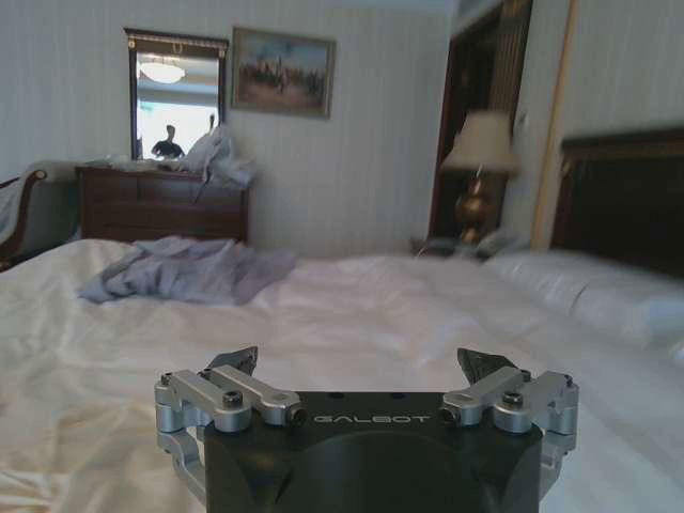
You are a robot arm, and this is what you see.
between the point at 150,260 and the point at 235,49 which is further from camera the point at 235,49
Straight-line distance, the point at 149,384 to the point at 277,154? ~9.9 feet
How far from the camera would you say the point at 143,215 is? ~9.7 feet
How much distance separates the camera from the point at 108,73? ~10.3 feet
